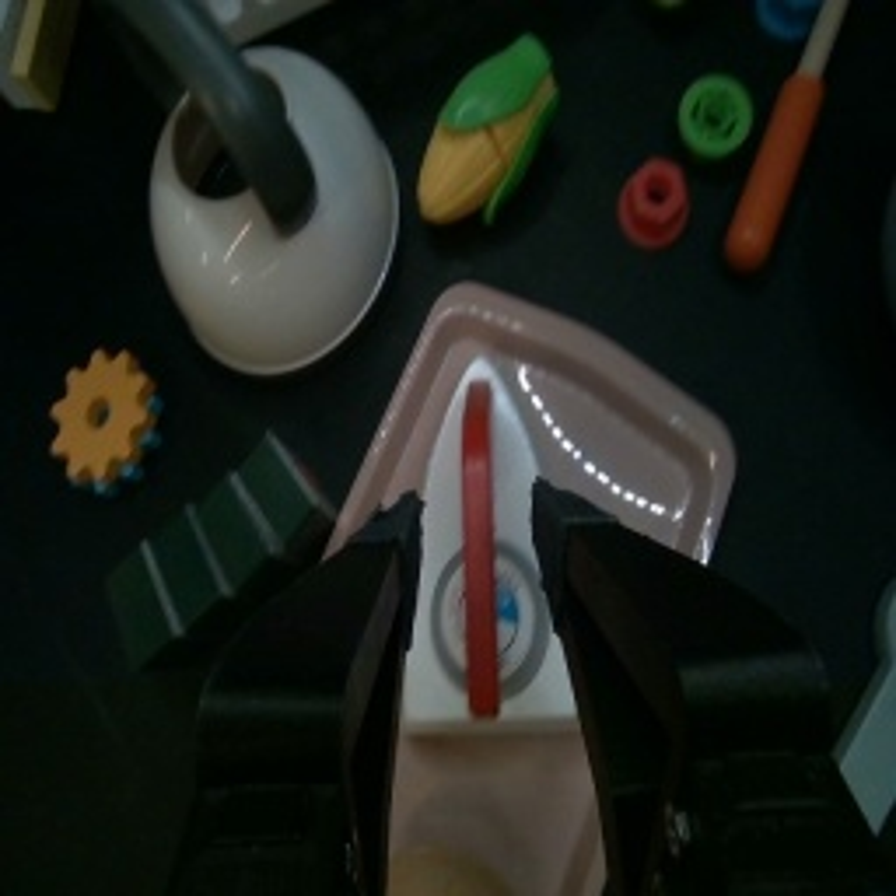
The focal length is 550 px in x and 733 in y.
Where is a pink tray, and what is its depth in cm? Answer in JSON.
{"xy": [649, 421], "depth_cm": 24.5}
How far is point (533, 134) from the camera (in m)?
0.266
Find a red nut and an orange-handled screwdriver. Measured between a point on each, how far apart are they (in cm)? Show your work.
Red nut: pixel (652, 201), depth ~ 27.2 cm
Orange-handled screwdriver: pixel (782, 141), depth ~ 25.7 cm
Offset across the image ~ 5.9 cm
Depth offset = 27.2 - 25.7 = 1.5 cm
Straight-line distance = sqrt(offset across the image**2 + depth offset**2) = sqrt(5.9**2 + 1.5**2) = 6.1 cm
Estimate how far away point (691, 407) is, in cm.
24.0
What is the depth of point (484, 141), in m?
0.257
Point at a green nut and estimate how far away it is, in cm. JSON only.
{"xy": [712, 113], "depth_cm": 26.9}
